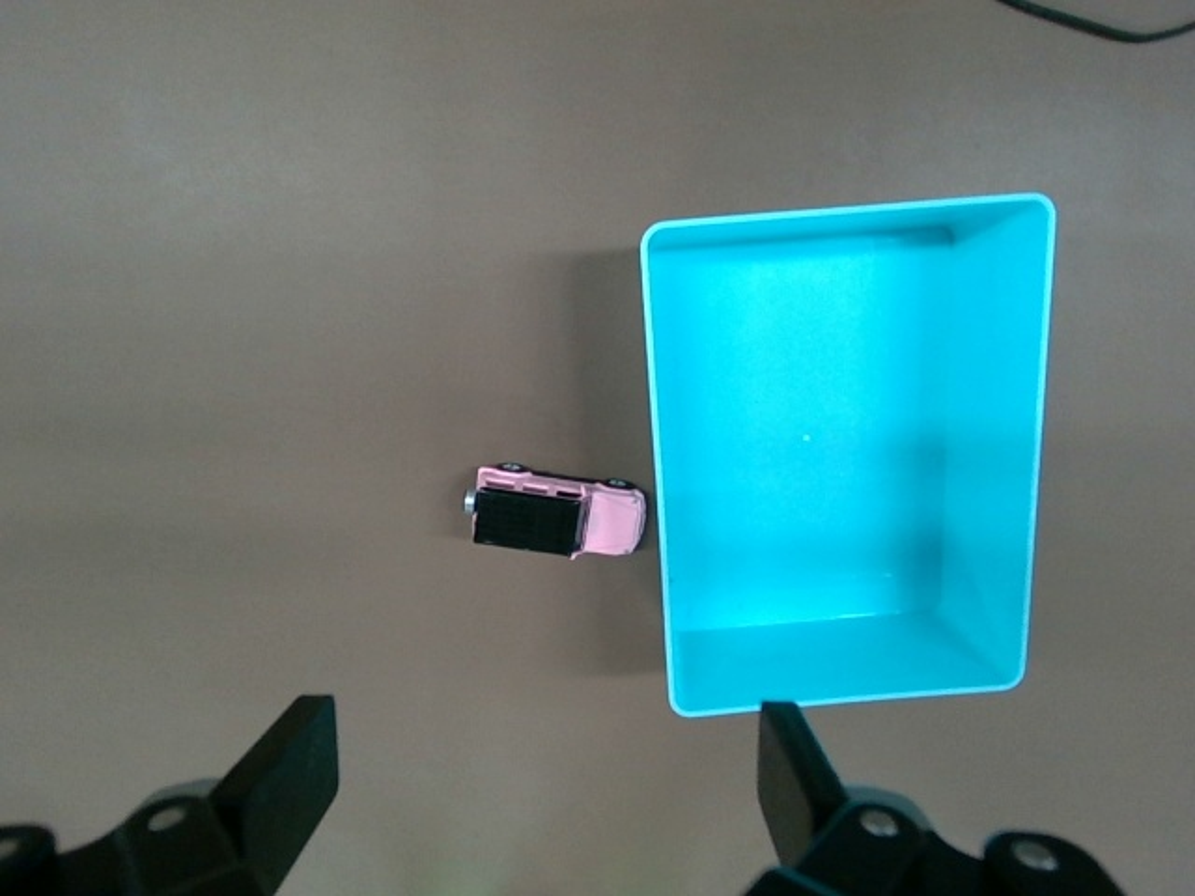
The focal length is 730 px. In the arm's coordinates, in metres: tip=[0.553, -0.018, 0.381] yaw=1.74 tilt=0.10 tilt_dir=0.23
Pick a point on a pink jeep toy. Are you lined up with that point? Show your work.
Pink jeep toy: pixel (525, 508)
Spot straight below the gripper: (578, 422)
Gap right in the picture ≈ -0.037 m
Gap up in the picture ≈ -0.052 m
Picture right, in the arm's axes = (cos(yaw), sin(yaw)) = (cos(1.74), sin(1.74)) = (-0.168, 0.986)
Picture up, in the arm's axes = (-sin(yaw), cos(yaw)) = (-0.986, -0.168)
Move = gap right × picture right + gap up × picture up = -0.037 × (-0.168, 0.986) + (-0.052) × (-0.986, -0.168) = (0.057, -0.028) m
Target = tip + move = (0.553, -0.018) + (0.057, -0.028) = (0.610, -0.046) m
Distance to move = √(0.057² + (-0.028)²) = 0.064 m
Lined up (within 0.02 m)? 0.064 ≥ 0.02, so no
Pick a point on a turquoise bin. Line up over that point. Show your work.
Turquoise bin: pixel (848, 355)
Spot straight below the gripper: (578, 422)
Gap right in the picture ≈ 0.199 m
Gap up in the picture ≈ 0.048 m
Picture right, in the arm's axes = (cos(yaw), sin(yaw)) = (cos(1.74), sin(1.74)) = (-0.168, 0.986)
Picture up, in the arm's axes = (-sin(yaw), cos(yaw)) = (-0.986, -0.168)
Move = gap right × picture right + gap up × picture up = 0.199 × (-0.168, 0.986) + 0.048 × (-0.986, -0.168) = (-0.081, 0.188) m
Target = tip + move = (0.553, -0.018) + (-0.081, 0.188) = (0.472, 0.170) m
Distance to move = √((-0.081)² + 0.188²) = 0.205 m
Lined up already (within 0.02 m)? 0.205 ≥ 0.02, so no
